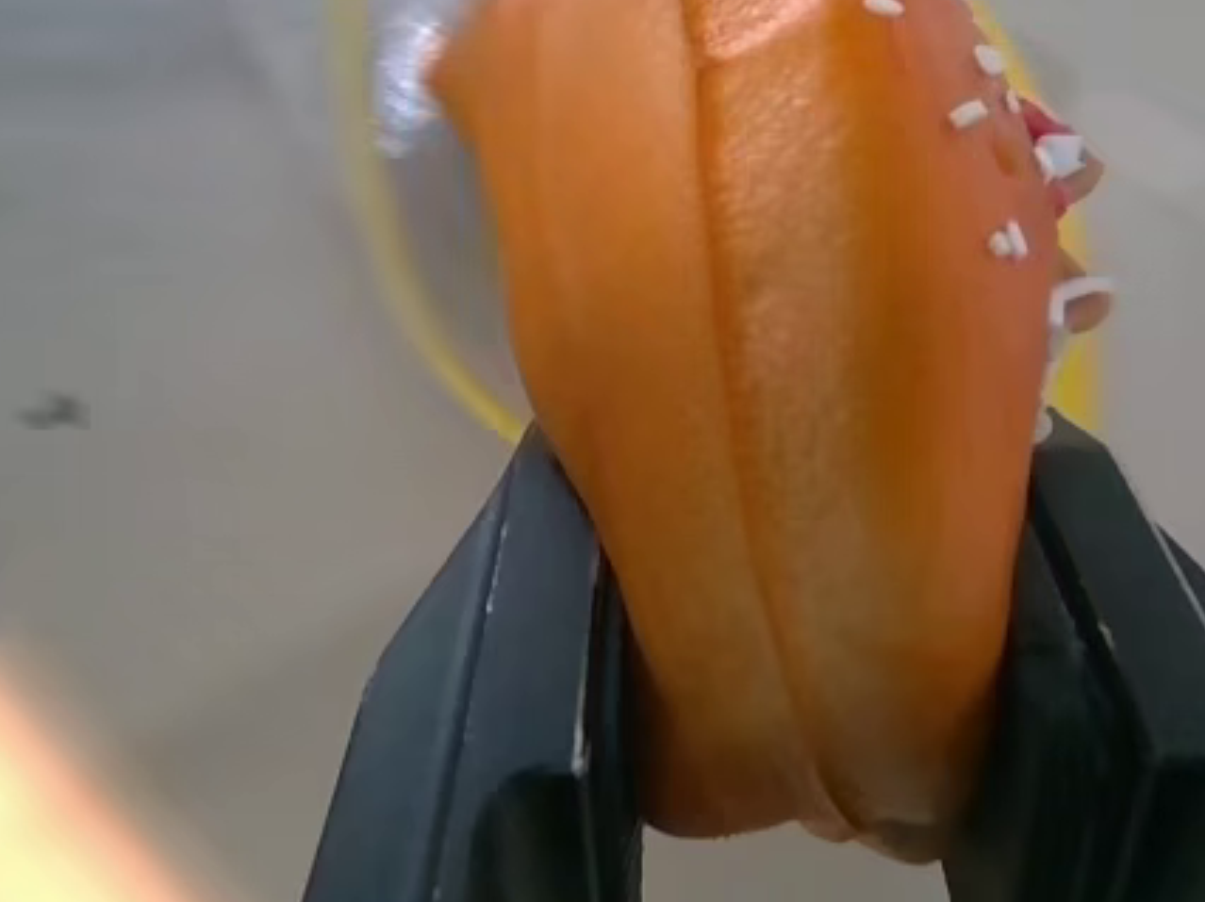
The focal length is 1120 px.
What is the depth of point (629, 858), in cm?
6.6
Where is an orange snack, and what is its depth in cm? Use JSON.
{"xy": [739, 117], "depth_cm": 6.2}
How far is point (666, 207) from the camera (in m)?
0.06
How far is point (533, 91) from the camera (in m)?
0.07
